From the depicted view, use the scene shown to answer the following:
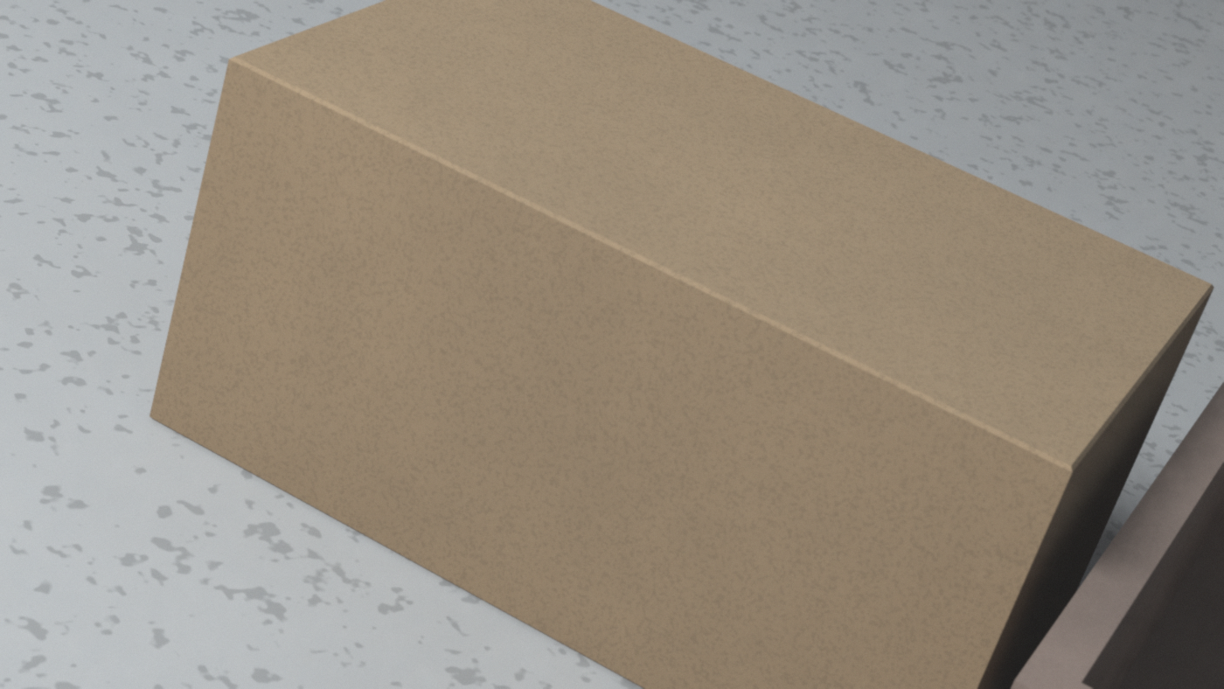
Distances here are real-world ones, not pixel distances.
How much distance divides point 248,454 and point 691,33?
396mm

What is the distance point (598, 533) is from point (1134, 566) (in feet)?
0.383

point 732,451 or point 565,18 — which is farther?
point 565,18

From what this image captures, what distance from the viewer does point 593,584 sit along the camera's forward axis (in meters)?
0.536

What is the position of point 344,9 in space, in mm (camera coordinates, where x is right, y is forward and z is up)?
(-94, 841, 118)

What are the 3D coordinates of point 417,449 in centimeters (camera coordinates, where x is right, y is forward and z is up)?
(-4.4, 54.6, -2.4)

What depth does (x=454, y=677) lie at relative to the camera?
524 mm

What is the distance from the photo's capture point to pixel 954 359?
503 millimetres

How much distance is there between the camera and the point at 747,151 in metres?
0.570

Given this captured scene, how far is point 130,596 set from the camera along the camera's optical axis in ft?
1.694

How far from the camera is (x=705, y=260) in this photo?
51.1 cm

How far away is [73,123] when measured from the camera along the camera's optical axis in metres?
0.704

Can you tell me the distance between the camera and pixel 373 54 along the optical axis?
0.558 m

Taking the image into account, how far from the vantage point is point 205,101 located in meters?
0.743

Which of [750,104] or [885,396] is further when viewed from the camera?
[750,104]

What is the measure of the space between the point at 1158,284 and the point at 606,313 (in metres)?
0.144

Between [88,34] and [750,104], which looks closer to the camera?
[750,104]

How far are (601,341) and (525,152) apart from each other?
0.049m

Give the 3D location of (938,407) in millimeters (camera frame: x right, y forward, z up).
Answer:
(66, 484, -13)

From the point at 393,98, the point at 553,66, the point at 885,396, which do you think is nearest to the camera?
the point at 885,396

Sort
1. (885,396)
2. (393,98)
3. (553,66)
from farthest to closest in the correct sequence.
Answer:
(553,66) → (393,98) → (885,396)

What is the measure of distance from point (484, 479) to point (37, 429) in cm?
10.9

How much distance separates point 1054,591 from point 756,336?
0.383 feet
